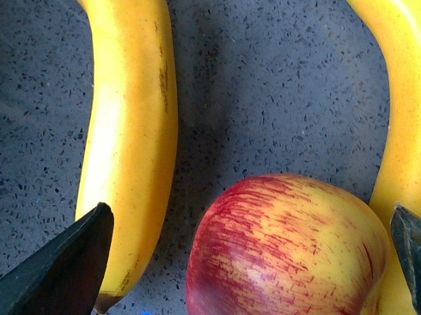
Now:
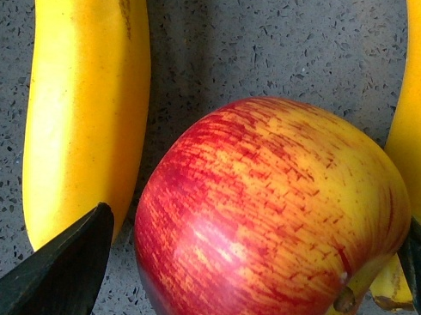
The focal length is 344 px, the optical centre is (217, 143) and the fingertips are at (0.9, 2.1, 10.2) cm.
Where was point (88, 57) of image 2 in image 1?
[135, 127]
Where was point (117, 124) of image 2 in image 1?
[154, 179]
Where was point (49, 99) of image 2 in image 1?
[101, 159]
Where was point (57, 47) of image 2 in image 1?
[110, 118]
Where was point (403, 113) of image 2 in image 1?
[384, 175]
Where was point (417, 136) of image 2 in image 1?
[394, 195]
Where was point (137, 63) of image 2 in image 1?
[170, 130]
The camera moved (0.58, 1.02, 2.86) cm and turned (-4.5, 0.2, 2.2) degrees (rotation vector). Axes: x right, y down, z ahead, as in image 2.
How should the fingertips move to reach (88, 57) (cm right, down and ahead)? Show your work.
In image 1: (135, 127)
Lens distortion: small
With the camera's turn undone = (135, 127) rotated by (4.5, -0.2, -2.2) degrees = (132, 103)
Parallax in y = 103 - 57 = 46 px
Pixels from centre = 103 - 143 = -40 px
Depth = (focal length * move down - pixels from centre * move ahead) / parallax = (344 * 1.02 - (-40) * 2.86) / 46 = (350.88 - (-114.4)) / 46 = 465.28 / 46 = 10.1 cm
Right of the camera = (x - centre x) * depth / focal length = (88 - 217) * 10.1 / 344 = -3.8 cm
Down from the camera = (y - centre y) * depth / focal length = (57 - 143) * 10.1 / 344 = -2.5 cm
From the fingertips = (right, down, depth) - fingertips = (-3.8, -2.5, 10.1) - (0.9, 2.1, 10.2) = (-4.7, -4.6, -0.1) cm
Between the fingers? no
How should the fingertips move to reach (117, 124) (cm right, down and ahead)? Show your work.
In image 1: (154, 179)
Lens distortion: small
With the camera's turn undone = (154, 179) rotated by (4.5, -0.2, -2.2) degrees = (154, 154)
Parallax in x = 154 - 117 = 37 px
Pixels from centre = 154 - 217 = -63 px
Depth = (focal length * move right - pixels from centre * move ahead) / parallax = (344 * 0.58 - (-63) * 2.86) / 37 = (199.52 - (-180.18)) / 37 = 379.7 / 37 = 10.3 cm
Right of the camera = (x - centre x) * depth / focal length = (117 - 217) * 10.3 / 344 = -3.0 cm
Down from the camera = (y - centre y) * depth / focal length = (124 - 143) * 10.3 / 344 = -0.6 cm
From the fingertips = (right, down, depth) - fingertips = (-3.0, -0.6, 10.3) - (0.9, 2.1, 10.2) = (-3.9, -2.7, 0.1) cm
Between the fingers? no
